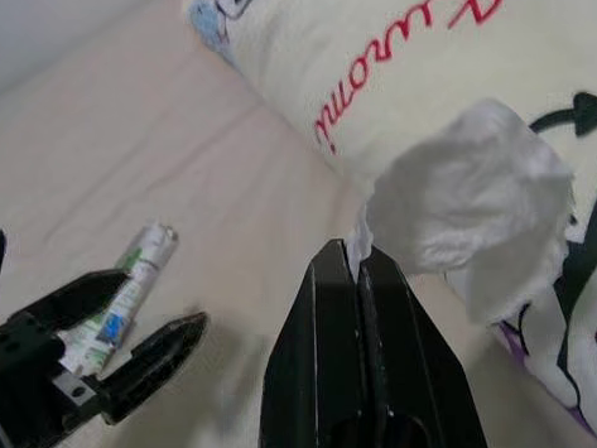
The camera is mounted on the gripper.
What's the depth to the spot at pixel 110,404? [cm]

29.4 cm

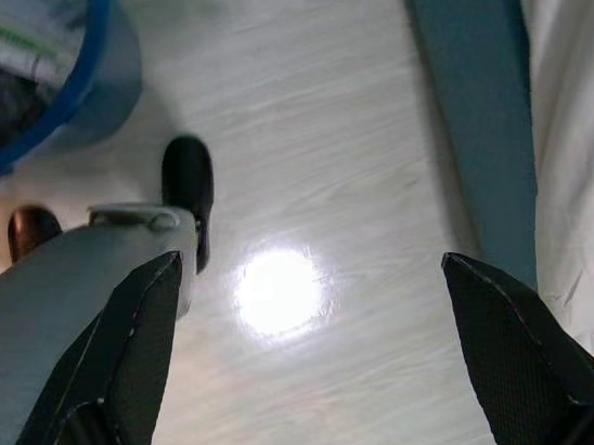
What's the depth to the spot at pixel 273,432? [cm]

69.2 cm

